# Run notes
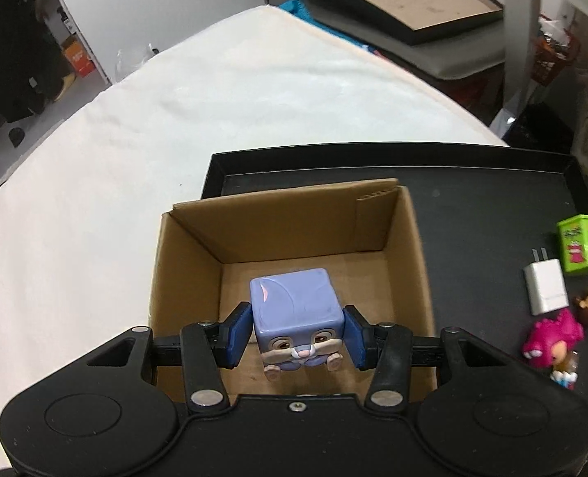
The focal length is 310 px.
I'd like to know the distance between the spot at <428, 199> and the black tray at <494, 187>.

78mm.

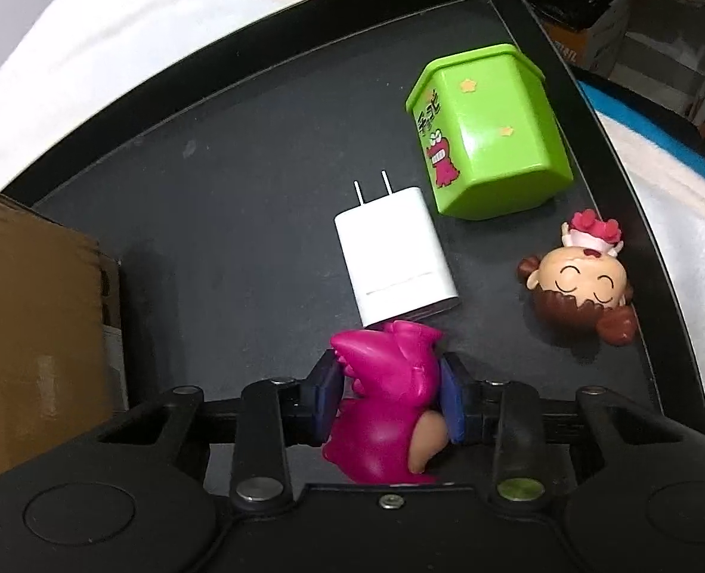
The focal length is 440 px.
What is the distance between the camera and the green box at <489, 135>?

129mm.

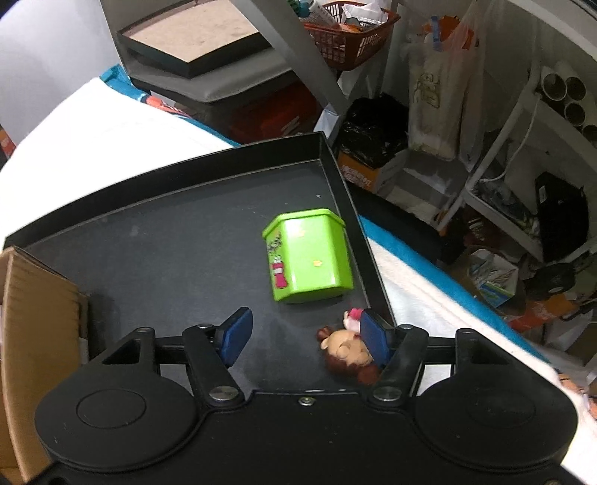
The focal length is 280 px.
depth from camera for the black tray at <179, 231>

216mm.

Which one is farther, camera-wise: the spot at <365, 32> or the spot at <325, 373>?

The spot at <365, 32>.

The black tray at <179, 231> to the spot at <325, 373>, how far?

159mm.

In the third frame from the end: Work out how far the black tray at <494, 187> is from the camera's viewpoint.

255mm.

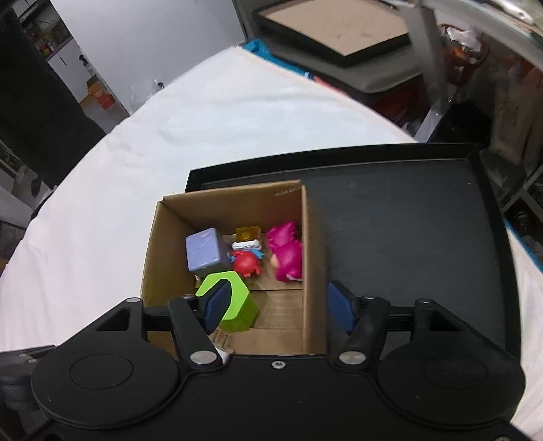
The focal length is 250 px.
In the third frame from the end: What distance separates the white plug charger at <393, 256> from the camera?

157mm.

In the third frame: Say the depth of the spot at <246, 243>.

211mm.

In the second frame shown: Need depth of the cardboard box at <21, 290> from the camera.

147mm.

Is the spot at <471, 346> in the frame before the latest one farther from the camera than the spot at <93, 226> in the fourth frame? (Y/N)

N.

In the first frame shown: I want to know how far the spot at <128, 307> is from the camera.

263mm.

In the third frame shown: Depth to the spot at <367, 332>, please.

110mm.

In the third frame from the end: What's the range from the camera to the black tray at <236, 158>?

214mm.

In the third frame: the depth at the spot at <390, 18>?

364mm.

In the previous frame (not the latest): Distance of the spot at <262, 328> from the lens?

185mm.

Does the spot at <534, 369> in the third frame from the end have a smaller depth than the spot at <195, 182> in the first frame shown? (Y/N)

Y.

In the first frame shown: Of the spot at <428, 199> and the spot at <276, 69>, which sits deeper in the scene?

The spot at <276, 69>.

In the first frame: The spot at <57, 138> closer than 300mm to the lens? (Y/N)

N.

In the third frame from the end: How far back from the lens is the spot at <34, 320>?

150mm.

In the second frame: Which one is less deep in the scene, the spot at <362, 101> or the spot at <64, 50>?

The spot at <362, 101>.

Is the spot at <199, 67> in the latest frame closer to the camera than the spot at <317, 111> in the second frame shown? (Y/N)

N.

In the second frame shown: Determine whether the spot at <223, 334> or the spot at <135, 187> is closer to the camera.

The spot at <223, 334>.

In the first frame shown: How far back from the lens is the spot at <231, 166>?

289mm.

